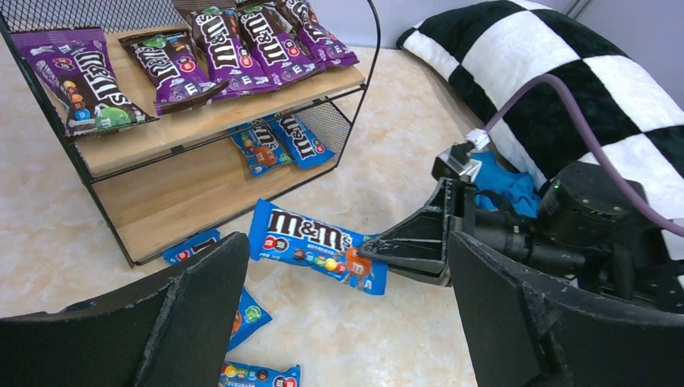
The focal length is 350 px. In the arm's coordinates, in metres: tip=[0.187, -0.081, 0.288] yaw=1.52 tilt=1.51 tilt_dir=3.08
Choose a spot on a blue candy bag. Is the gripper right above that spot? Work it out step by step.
Blue candy bag: pixel (295, 239)
Going straight down, the gripper lands at: (278, 363)
Error right in the picture: about -0.008 m (measured parallel to the ground, though from here the point appears right of the landing spot)
Error up in the picture: about 0.078 m
Picture right, in the arm's axes = (cos(yaw), sin(yaw)) = (cos(1.52), sin(1.52)) = (0.051, 0.999)
Picture up, in the arm's axes = (-sin(yaw), cos(yaw)) = (-0.999, 0.051)
Move = error right * picture right + error up * picture up = -0.008 * (0.051, 0.999) + 0.078 * (-0.999, 0.051) = (-0.078, -0.004) m
Goal = tip + move = (0.187, -0.081) + (-0.078, -0.004) = (0.109, -0.085) m
Distance to move = sqrt((-0.078)^2 + (-0.004)^2) = 0.078 m
Lined up (within 0.02 m)? 0.078 >= 0.02, so no
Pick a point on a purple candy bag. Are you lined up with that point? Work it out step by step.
Purple candy bag: pixel (160, 50)
Going straight down, the gripper lands at: (278, 363)
Error right in the picture: about -0.153 m
Error up in the picture: about 0.216 m
Picture right, in the arm's axes = (cos(yaw), sin(yaw)) = (cos(1.52), sin(1.52)) = (0.051, 0.999)
Picture up, in the arm's axes = (-sin(yaw), cos(yaw)) = (-0.999, 0.051)
Move = error right * picture right + error up * picture up = -0.153 * (0.051, 0.999) + 0.216 * (-0.999, 0.051) = (-0.224, -0.142) m
Goal = tip + move = (0.187, -0.081) + (-0.224, -0.142) = (-0.037, -0.223) m
Distance to move = sqrt((-0.224)^2 + (-0.142)^2) = 0.265 m
Lined up (within 0.02 m)? 0.265 >= 0.02, so no
